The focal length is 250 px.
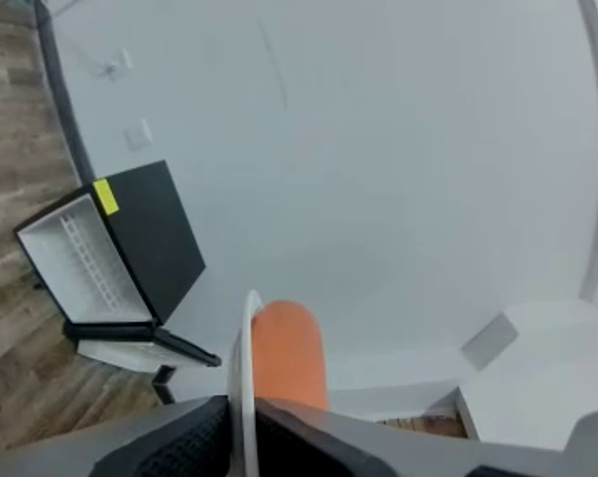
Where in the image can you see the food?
(288, 352)

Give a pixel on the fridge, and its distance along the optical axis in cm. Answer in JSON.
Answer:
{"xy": [132, 237], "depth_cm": 52.0}

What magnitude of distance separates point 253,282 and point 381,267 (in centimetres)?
46.1

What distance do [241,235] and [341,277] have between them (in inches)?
15.00

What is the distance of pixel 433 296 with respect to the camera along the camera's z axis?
0.905 m

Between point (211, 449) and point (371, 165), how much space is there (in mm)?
805

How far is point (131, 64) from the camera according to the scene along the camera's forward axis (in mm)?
667

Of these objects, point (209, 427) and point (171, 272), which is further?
point (171, 272)

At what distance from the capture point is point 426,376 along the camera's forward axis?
88.0cm

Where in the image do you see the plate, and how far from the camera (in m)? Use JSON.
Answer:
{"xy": [244, 419], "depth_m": 0.084}

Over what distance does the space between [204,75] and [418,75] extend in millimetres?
628

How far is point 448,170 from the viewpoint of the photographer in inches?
30.15

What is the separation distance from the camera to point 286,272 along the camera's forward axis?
2.952ft

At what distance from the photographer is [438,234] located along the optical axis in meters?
0.832

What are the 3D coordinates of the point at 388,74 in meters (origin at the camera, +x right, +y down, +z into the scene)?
(0.272, -0.471, 0.687)

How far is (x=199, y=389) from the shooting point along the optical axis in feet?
3.136

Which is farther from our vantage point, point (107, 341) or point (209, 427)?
point (107, 341)

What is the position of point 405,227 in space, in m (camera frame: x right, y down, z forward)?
(0.344, -0.039, 0.830)

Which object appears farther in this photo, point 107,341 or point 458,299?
point 458,299

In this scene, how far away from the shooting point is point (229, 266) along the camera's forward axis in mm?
901
